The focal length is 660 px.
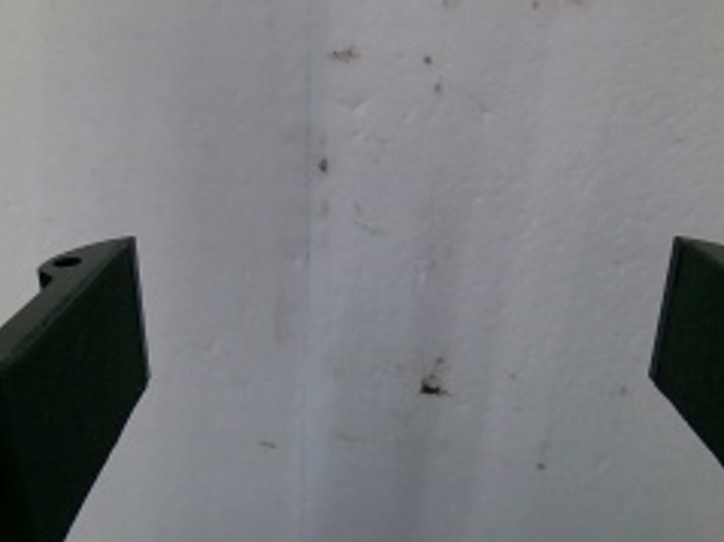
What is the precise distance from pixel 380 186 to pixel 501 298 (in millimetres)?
49

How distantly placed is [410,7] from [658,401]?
13.6cm

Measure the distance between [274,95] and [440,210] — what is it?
0.192 ft

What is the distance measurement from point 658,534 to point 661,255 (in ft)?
0.297

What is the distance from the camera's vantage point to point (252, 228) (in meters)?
0.199

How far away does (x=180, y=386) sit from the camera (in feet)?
0.705

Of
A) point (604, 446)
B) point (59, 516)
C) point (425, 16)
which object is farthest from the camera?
point (604, 446)

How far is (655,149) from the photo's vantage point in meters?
0.181

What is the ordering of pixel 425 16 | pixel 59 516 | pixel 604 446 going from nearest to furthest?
pixel 59 516, pixel 425 16, pixel 604 446

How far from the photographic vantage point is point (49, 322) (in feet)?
0.252

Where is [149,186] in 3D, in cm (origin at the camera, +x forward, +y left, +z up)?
(19.9, 6.5, 2.6)

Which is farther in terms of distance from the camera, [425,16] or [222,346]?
[222,346]

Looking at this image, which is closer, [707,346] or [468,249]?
[707,346]

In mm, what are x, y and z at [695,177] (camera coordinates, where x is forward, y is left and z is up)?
(182, -91, 26)

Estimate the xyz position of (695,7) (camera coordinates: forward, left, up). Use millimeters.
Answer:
(172, -87, 69)

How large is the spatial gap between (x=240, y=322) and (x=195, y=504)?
0.070 meters

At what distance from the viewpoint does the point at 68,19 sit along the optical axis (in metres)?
0.189

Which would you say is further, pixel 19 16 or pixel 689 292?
pixel 19 16

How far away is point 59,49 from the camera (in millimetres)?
192

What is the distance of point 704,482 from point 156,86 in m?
0.205

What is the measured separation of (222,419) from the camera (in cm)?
21.6

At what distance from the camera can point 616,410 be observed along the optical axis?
0.202m

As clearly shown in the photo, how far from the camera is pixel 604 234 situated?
0.189 meters
